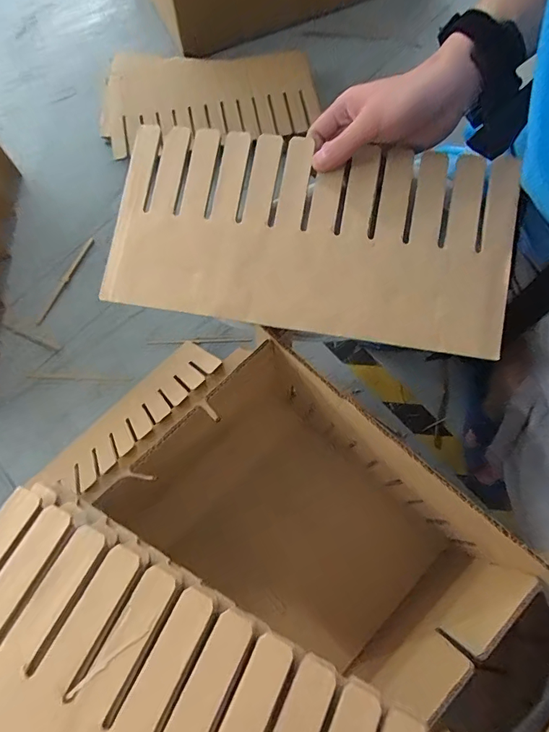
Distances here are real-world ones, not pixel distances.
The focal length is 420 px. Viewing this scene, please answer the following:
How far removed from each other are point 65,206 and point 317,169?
0.580 meters

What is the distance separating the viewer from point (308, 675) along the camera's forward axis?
26.4 cm

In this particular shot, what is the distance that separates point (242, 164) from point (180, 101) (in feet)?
1.663

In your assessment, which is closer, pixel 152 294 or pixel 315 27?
pixel 152 294

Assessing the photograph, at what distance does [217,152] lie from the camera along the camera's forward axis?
1.272 feet

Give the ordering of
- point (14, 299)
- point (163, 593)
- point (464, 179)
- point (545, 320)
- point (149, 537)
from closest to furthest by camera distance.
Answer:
point (163, 593) < point (464, 179) < point (545, 320) < point (149, 537) < point (14, 299)

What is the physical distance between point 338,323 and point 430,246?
0.102 meters

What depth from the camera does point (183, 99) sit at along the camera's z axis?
0.768 metres

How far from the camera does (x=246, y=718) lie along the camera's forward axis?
255 millimetres

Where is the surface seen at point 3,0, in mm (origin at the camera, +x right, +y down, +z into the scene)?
(-554, -749, 865)

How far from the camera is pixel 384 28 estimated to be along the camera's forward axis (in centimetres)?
85.6

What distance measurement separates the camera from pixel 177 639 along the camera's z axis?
0.271m

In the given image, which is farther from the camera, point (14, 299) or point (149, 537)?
point (14, 299)

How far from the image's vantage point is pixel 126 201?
39.2cm

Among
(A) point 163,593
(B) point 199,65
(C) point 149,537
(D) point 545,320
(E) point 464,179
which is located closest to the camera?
(A) point 163,593

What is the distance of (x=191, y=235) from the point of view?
382 mm

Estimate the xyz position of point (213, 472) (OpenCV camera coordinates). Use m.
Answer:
(-0.077, 0.134, 0.532)

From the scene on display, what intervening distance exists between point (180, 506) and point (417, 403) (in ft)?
1.314

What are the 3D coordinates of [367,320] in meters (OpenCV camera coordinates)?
(0.077, -0.038, 0.350)

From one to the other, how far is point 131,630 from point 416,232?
0.365m

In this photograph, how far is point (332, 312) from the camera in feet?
1.157

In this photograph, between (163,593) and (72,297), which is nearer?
(163,593)

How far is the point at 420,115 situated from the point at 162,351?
49.7 cm
